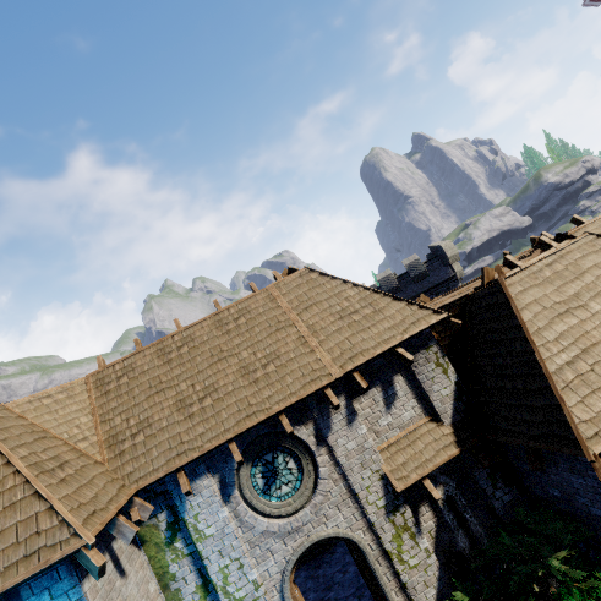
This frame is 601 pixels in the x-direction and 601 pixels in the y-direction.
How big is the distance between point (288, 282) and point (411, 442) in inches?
222

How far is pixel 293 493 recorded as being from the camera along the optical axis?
31.8 feet

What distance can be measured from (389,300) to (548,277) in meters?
3.79

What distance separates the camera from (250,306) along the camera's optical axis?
11676mm

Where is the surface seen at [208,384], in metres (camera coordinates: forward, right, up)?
(10.05, -2.43, -2.23)

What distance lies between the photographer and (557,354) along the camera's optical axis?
873cm

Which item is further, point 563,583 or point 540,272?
point 540,272

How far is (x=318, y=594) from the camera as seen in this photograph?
1220 cm

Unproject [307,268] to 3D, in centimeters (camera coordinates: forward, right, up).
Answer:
(1244, 18, 98)

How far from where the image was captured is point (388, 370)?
10661 millimetres

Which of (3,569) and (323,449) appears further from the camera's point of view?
(323,449)

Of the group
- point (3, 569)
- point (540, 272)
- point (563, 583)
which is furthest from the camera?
point (540, 272)

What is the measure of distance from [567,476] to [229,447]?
7.45 metres

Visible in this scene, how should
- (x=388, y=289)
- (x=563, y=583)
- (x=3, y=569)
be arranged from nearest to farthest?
(x=3, y=569)
(x=563, y=583)
(x=388, y=289)

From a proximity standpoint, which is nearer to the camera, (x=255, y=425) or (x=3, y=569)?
(x=3, y=569)

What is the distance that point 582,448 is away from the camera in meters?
7.51

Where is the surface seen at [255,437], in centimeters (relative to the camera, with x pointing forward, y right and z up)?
(953, -114, -339)

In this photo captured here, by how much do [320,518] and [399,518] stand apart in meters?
1.94

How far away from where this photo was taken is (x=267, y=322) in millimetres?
11234

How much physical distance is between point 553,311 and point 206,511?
921 cm

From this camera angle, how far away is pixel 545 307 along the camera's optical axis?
31.3 feet

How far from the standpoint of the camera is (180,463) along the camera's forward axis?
8.71 meters

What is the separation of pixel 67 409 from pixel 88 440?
1.08 metres
